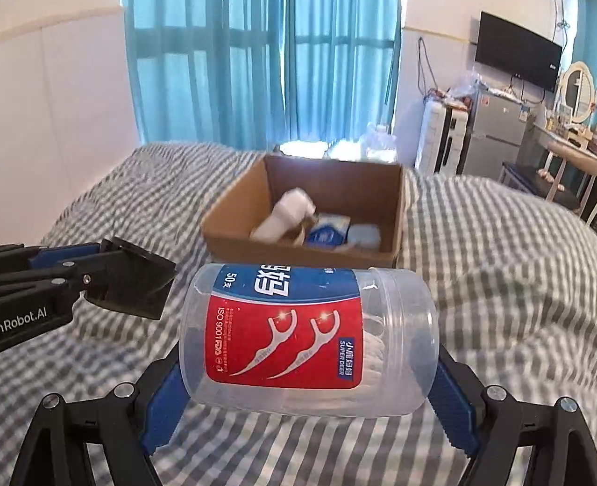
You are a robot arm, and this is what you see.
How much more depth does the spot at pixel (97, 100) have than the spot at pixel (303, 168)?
About 22.0cm.

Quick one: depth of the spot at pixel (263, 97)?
Around 182.8cm.

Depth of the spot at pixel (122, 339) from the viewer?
I'd estimate 30.7cm.

